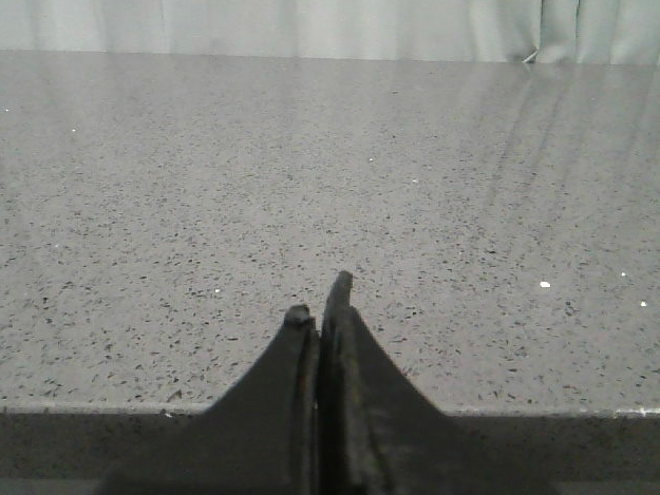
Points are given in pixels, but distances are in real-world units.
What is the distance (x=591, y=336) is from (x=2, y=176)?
1.224ft

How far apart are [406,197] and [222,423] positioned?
0.29 meters

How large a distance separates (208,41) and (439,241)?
570 millimetres

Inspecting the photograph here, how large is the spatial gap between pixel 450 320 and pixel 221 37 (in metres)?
0.63

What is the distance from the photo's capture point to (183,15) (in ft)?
2.32

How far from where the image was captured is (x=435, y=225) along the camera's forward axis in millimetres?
311

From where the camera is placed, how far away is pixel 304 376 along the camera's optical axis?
92 millimetres

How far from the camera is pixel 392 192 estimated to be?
1.148 feet

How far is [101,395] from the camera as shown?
0.19m

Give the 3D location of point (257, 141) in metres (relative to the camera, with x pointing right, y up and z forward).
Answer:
(-0.061, 0.089, 0.430)

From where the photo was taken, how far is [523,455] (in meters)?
0.20

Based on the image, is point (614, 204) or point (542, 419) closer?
point (542, 419)

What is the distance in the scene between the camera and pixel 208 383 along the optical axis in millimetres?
198

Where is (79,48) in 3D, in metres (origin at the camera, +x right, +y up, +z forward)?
(-0.357, 0.285, 0.733)

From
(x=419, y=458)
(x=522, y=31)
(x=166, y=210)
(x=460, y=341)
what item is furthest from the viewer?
(x=522, y=31)

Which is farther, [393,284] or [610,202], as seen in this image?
[610,202]

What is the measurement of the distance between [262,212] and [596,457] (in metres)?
0.21

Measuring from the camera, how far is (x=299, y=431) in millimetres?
73

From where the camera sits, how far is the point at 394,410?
0.08 metres

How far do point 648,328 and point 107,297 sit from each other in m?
0.24

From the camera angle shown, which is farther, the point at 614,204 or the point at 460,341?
the point at 614,204

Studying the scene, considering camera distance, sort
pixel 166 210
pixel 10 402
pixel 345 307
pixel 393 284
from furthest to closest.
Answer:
pixel 166 210 > pixel 393 284 > pixel 10 402 > pixel 345 307

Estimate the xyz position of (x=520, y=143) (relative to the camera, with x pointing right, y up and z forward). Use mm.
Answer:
(163, 90, 442)
